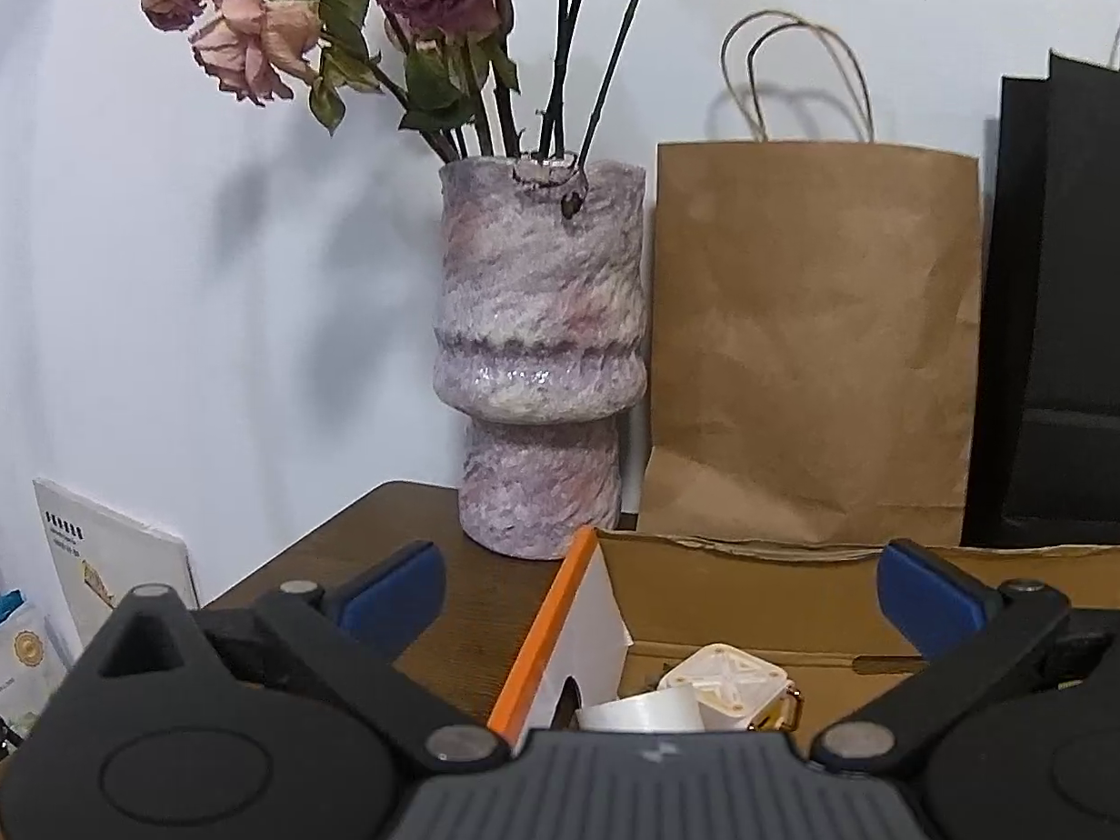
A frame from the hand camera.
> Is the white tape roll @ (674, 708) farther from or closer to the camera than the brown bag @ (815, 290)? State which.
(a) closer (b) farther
a
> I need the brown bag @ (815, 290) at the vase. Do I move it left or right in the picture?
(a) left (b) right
a
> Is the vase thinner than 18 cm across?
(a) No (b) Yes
b
